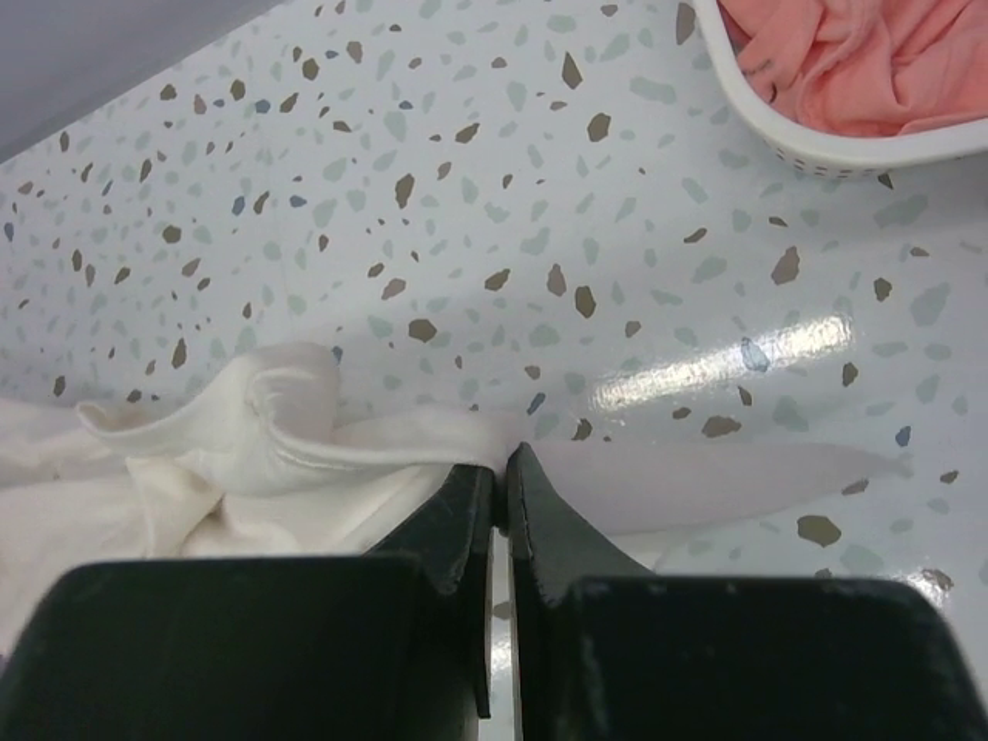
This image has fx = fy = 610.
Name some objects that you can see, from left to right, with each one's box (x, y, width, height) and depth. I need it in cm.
white plastic basket: [693, 0, 295, 179]; 26.0 cm
pink cloth: [721, 0, 267, 137]; 28.6 cm

